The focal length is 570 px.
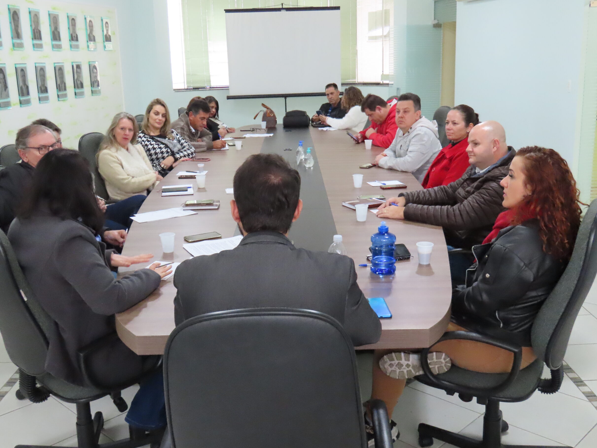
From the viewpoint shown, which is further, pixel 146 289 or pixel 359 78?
pixel 359 78

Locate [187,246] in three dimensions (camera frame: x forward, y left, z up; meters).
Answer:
(2.31, 0.45, -0.09)

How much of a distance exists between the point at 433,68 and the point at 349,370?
8.12m

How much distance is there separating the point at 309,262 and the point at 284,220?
0.18 metres

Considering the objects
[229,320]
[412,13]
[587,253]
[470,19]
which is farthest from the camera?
[412,13]

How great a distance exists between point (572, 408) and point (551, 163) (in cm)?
119

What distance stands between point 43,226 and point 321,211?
147cm

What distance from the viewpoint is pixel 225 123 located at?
9572 millimetres

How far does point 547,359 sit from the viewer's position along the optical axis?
5.42ft

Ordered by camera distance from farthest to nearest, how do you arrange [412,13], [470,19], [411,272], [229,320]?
[412,13] > [470,19] > [411,272] > [229,320]

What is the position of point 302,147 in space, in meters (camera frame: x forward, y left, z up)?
(5.06, -0.03, 0.69)

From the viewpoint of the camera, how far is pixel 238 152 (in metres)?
5.08

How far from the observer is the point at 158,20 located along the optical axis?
27.7 feet

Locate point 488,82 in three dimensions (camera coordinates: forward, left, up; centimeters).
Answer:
(648, -217, 162)

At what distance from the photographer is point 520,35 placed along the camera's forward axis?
5.68 meters

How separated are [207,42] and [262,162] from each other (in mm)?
8655

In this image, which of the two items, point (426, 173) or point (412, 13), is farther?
point (412, 13)

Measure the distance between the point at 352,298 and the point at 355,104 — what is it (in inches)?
240

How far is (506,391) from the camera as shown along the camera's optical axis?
1.71m

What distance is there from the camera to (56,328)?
172cm

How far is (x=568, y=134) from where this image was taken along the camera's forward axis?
16.0ft

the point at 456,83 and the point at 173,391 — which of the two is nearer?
the point at 173,391

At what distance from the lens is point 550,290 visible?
170 centimetres
